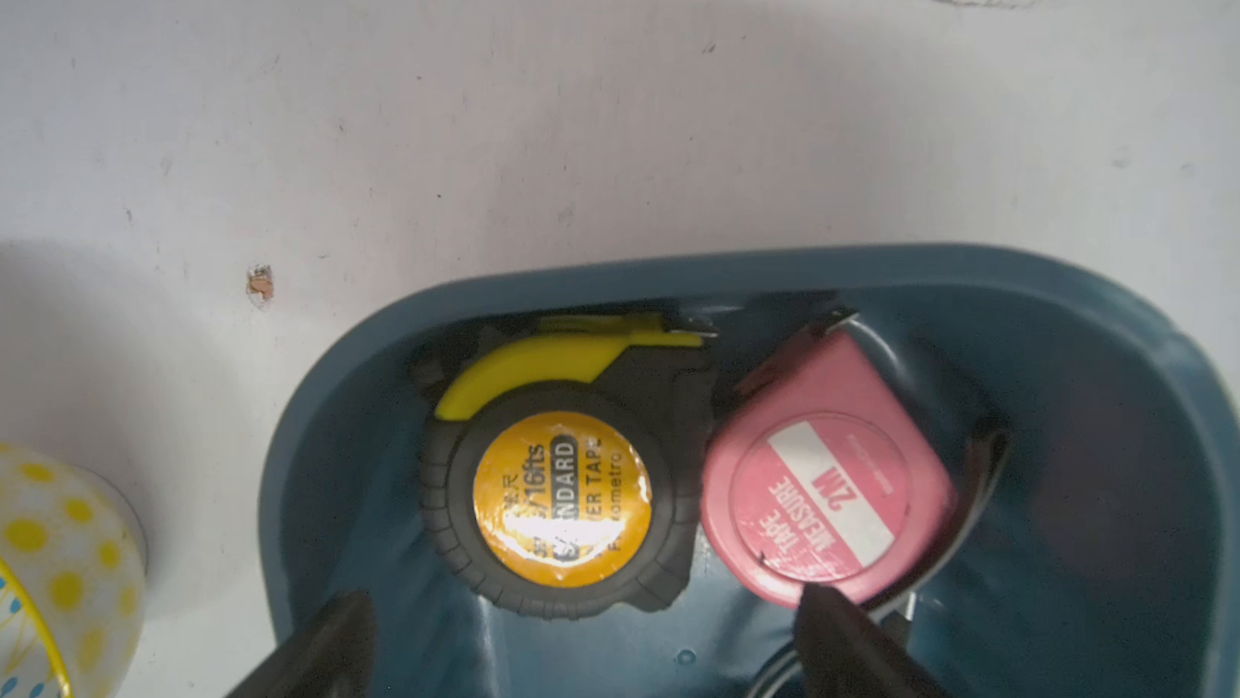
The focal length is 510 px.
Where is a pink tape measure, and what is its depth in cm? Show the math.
Location: (827, 481)
Edges: (716, 552), (907, 414)
Size in the image = √((907 - 716)² + (552 - 414)²) = 236 px
Real size ≈ 5.5 cm
Depth = focal length · real size / size in the image = 510 · 5.5 / 236 = 11.9 cm
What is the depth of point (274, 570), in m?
0.095
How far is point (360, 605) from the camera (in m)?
0.086
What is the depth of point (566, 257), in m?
0.147
